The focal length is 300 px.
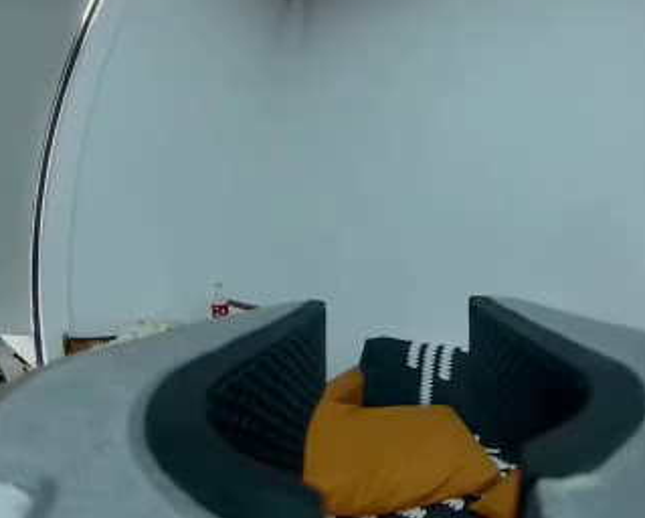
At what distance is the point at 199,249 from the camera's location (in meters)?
1.435

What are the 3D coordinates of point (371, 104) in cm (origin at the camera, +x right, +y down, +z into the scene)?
(21.0, -72.5, 130.7)

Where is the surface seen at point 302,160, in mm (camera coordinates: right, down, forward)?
(-121, -513, 1597)

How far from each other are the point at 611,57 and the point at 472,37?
1.976 ft

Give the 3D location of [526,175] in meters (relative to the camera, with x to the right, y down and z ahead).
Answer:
(0.732, -0.267, 0.912)

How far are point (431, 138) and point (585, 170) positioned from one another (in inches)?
24.59

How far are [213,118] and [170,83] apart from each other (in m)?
0.260

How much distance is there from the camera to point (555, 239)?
88.0 cm

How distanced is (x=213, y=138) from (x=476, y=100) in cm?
122.5

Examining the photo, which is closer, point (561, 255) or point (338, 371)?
point (561, 255)

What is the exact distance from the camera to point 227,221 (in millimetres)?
1530

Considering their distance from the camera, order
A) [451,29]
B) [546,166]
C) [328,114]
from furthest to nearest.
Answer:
1. [328,114]
2. [451,29]
3. [546,166]

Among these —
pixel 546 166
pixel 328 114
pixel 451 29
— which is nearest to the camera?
pixel 546 166

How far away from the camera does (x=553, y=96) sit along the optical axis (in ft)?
2.614

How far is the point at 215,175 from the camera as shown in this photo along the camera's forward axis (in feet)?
4.743

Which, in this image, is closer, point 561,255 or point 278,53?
point 561,255

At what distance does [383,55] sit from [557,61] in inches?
32.72

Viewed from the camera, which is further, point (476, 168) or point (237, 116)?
point (237, 116)

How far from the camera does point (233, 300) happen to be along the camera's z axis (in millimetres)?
1599

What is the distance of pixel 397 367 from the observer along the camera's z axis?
122.7 centimetres

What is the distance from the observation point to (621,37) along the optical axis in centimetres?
56.9

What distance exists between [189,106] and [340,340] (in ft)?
4.190

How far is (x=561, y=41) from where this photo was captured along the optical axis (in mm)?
725
